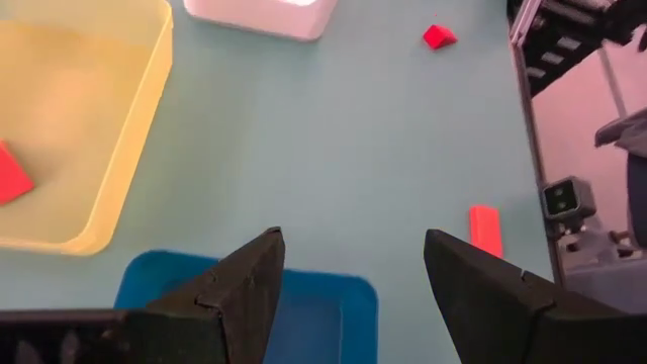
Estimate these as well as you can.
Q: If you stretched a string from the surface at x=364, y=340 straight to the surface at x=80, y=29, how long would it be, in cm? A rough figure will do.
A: 43 cm or so.
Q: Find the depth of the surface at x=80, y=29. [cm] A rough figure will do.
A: About 35 cm.
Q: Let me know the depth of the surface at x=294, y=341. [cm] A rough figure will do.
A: Approximately 29 cm.
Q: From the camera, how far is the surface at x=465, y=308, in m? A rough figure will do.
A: Its depth is about 0.08 m.
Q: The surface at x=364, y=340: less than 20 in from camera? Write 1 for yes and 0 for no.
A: 1
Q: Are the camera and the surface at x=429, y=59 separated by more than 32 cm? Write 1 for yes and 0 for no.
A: 1
